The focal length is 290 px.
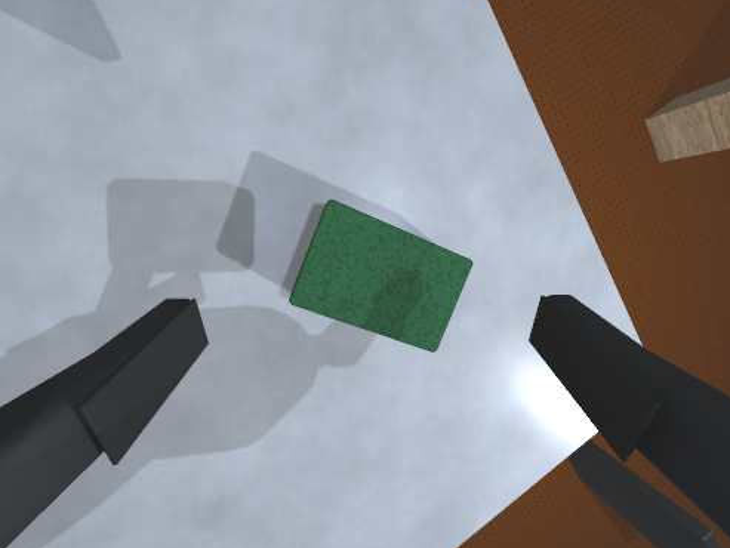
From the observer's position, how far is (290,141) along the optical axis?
168mm

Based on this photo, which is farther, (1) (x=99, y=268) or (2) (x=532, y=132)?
(2) (x=532, y=132)

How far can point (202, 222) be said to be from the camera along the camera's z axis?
0.544 ft

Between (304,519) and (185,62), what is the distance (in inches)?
11.40

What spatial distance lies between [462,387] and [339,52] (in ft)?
0.759

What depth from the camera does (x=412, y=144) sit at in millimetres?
181

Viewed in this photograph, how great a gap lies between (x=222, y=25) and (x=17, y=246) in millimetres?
157

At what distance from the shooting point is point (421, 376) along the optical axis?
0.205 m

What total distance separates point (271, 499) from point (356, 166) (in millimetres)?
224

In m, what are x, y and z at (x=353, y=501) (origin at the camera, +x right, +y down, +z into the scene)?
(-0.008, 0.161, 0.209)

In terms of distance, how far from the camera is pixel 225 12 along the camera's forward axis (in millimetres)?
153

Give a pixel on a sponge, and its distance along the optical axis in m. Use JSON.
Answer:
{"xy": [379, 277], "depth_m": 0.161}

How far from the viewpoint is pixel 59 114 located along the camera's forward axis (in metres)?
0.147

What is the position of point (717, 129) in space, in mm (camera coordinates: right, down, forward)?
(1361, -558, 1107)

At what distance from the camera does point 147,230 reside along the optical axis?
16.1cm

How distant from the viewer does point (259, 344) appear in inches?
7.14

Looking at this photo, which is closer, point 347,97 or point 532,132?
point 347,97
